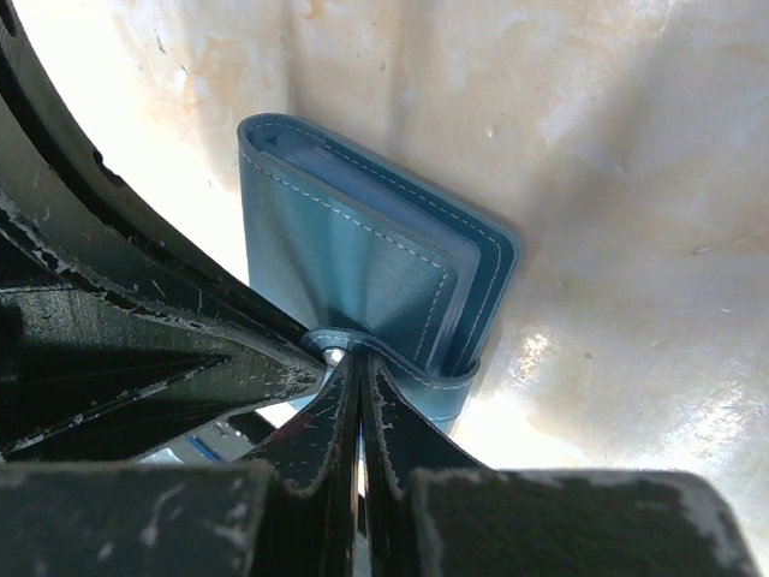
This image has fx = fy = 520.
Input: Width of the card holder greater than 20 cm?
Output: no
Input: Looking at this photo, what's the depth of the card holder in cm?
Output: 12.2 cm
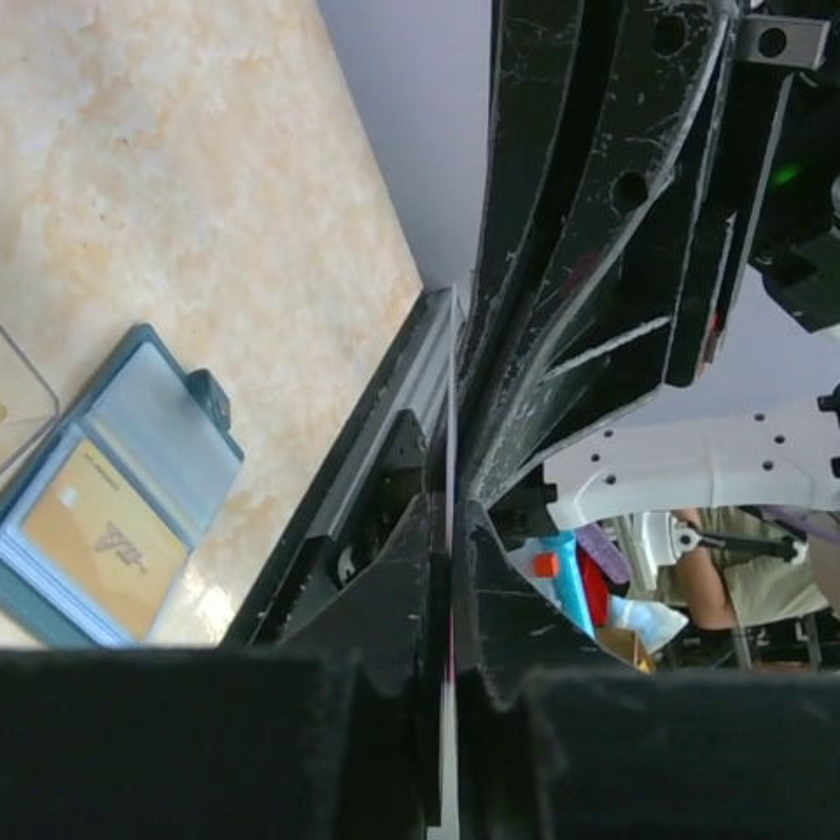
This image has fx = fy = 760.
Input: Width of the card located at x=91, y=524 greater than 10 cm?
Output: no
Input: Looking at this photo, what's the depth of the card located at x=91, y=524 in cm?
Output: 34.0 cm
